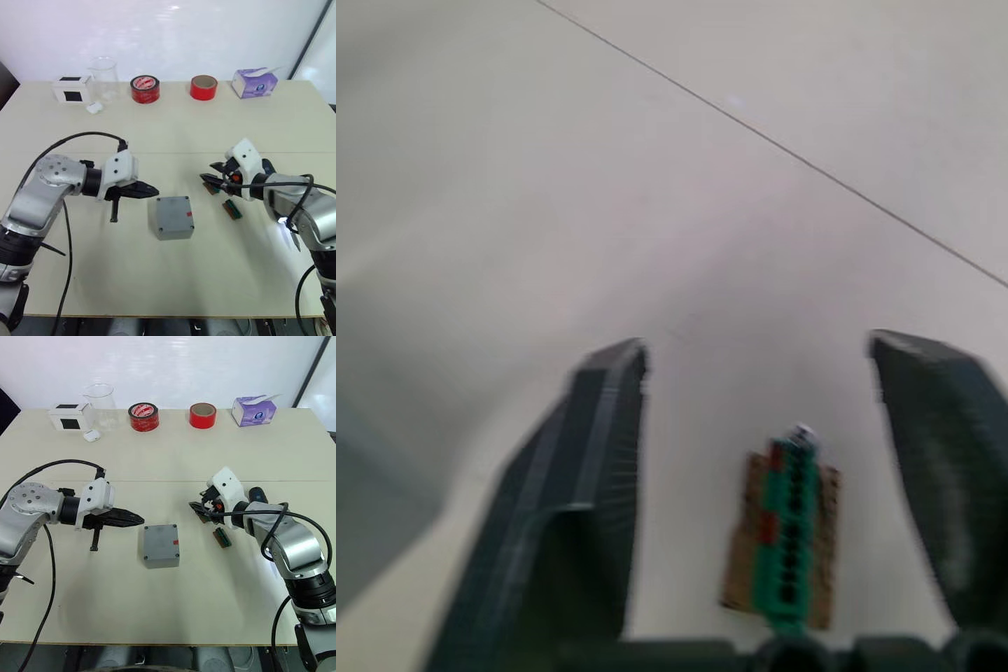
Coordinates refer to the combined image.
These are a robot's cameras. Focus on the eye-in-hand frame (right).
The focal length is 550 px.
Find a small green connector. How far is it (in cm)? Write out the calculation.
Position in the image: (786, 541)
Edge pixels: (761, 527), (814, 532)
Span in pixels = sqrt((814 - 761)**2 + (532 - 527)**2) = 53 px
Actual span ~ 1.4 cm
Depth = focal length * actual span / span in pixels = 550 * 1.4 / 53 = 14.5 cm
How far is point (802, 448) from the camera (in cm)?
15.7
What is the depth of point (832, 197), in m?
0.22
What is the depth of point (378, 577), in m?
0.14
